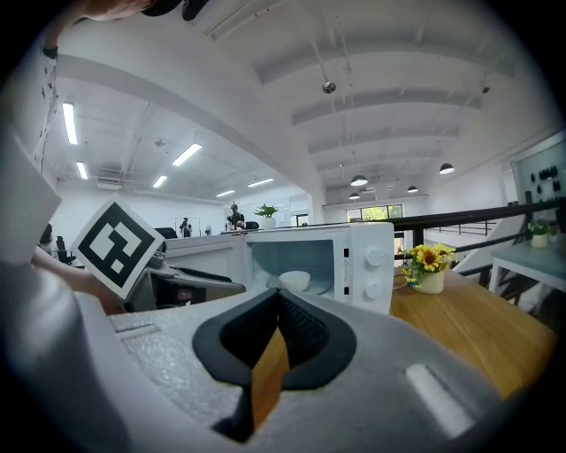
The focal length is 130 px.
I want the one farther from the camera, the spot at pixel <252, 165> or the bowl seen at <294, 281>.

the spot at pixel <252, 165>

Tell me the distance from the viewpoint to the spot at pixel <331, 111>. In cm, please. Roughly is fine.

246 cm

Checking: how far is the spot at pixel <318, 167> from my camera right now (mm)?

4815 mm

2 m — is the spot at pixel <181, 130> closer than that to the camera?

no

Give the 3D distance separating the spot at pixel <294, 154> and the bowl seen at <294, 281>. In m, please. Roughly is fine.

3.25 m

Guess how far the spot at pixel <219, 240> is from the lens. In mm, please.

365 mm

